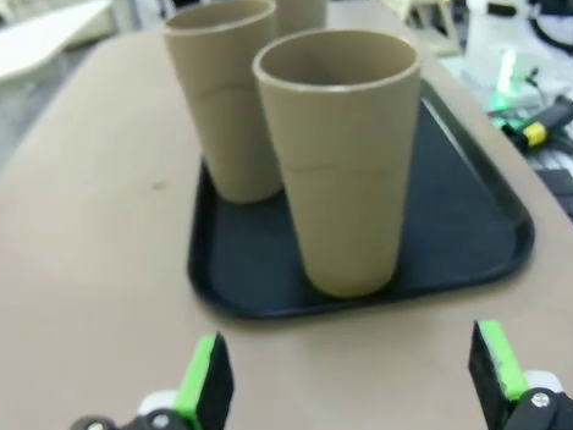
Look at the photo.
Q1. Find how much deeper the point at <9, 229> is than the tray seen at <478, 222> in this image. Answer in centimetres. Number only.
A1. 7.3

Q2. How much extra depth does the point at <37, 345> have over the point at <375, 144>? Answer in centimetres. Number only.
A2. 8.2

Q3. If I drew a straight line from the point at <417, 340> to the tray seen at <478, 222>, how long would it be? Answer in centimetres. Number only.
A3. 12.0

Q4. How far into the scene is the point at <328, 318>, counting from the camera? Answer in centimetres. Number only.
A4. 29.1

Q5. Find the depth of the point at <332, 292>. Answer in centimetres. Number only.
A5. 30.0

Q6. The point at <417, 340> — depth? Answer in centimetres. Number only.
A6. 26.8

Q7. Guess how far the point at <92, 329> is from the lens. Answer in centimetres. Number only.
A7. 30.3

